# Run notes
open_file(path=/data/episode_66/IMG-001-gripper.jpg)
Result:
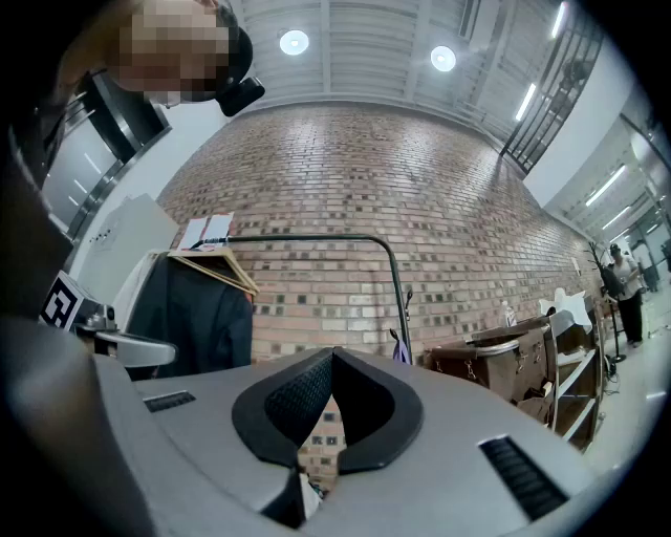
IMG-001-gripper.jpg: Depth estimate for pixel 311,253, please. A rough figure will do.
About 0.90 m
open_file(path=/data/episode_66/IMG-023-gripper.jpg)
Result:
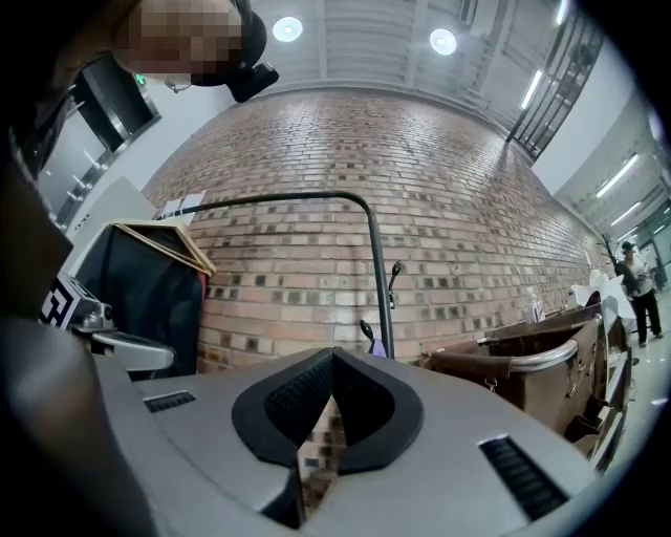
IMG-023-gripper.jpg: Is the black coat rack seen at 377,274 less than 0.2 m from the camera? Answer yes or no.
No
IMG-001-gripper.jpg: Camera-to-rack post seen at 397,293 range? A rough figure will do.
About 0.57 m
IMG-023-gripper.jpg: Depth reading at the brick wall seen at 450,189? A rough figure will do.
About 0.84 m
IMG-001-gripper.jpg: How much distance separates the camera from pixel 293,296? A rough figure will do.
About 0.80 m
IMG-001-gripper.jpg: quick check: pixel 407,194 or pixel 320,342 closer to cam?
Pixel 320,342
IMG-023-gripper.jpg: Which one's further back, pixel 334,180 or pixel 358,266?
Pixel 334,180
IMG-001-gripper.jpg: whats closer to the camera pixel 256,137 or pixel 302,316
Pixel 302,316
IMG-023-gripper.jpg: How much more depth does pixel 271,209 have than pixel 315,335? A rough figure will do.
About 0.23 m
